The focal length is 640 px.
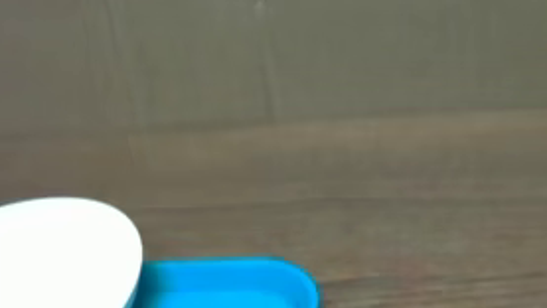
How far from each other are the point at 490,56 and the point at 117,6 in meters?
0.36

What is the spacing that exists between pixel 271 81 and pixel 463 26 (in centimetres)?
19.4

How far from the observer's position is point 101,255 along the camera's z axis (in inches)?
17.03

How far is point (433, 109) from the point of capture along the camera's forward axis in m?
0.61

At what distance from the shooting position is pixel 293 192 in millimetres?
514

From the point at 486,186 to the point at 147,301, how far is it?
0.26m

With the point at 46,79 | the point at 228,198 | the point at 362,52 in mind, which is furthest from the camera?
the point at 46,79

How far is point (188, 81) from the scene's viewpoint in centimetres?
66.0

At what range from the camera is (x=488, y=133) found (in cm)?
55.0

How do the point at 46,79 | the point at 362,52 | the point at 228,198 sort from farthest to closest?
the point at 46,79
the point at 362,52
the point at 228,198

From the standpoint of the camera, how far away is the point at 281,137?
615 mm

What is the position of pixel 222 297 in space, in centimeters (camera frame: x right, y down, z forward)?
(-3.0, 8.9, 41.1)

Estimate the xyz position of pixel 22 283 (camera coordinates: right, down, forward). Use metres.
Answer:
(-0.161, 0.085, 0.451)

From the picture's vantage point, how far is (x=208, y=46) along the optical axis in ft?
2.09

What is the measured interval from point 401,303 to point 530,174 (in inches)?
6.87

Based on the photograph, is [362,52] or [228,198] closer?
[228,198]

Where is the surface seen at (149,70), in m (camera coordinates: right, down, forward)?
(-0.120, -0.084, 0.663)

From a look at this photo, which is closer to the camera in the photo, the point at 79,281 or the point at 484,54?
the point at 79,281

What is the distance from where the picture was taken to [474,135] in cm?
55.0

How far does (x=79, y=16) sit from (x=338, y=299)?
411 millimetres

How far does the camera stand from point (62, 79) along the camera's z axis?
690 mm

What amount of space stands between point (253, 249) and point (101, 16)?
1.041 ft

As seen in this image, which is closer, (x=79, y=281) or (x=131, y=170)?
(x=79, y=281)
